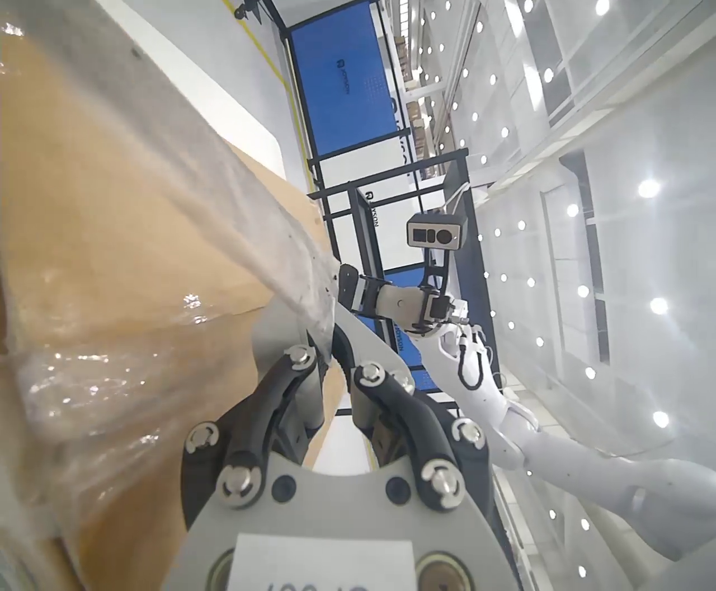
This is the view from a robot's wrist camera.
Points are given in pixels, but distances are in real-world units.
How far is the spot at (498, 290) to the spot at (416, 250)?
around 3.68 m
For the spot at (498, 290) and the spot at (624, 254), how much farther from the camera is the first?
around 2.15 m
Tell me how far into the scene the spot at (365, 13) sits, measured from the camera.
around 2.61 m
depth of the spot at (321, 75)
around 2.81 m
